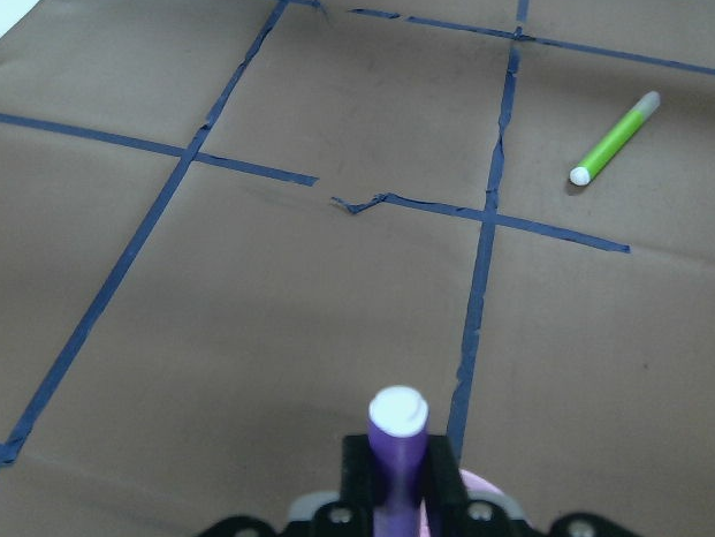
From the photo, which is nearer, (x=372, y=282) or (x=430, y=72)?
(x=372, y=282)

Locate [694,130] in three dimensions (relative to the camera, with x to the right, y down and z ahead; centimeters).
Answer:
(28.9, -11.8, 45.3)

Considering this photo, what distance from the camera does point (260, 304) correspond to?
0.351 meters

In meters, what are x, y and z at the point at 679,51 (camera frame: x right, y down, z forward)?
(0.315, -0.212, 0.516)

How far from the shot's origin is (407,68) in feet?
1.614

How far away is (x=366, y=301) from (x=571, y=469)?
15.6 cm

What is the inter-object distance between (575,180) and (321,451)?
278 mm

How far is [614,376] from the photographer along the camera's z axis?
0.327 m

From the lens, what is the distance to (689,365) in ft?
1.090

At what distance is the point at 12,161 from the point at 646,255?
0.484 metres

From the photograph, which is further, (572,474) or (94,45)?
(94,45)

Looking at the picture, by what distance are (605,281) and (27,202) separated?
42.1 cm

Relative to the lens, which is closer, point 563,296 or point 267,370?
point 267,370

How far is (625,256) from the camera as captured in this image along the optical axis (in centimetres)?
37.8

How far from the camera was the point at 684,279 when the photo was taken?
368 millimetres

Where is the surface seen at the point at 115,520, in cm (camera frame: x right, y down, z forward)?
(-12.6, 13.1, 27.7)

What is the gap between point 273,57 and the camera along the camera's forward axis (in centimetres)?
49.8

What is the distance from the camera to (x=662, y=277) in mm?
369

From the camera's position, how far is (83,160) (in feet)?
1.375

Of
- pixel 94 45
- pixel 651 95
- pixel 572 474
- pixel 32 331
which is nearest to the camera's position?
pixel 572 474

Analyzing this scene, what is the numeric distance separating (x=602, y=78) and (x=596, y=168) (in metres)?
0.130

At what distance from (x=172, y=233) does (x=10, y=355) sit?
125 mm

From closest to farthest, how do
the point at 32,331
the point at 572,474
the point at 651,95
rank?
1. the point at 572,474
2. the point at 32,331
3. the point at 651,95
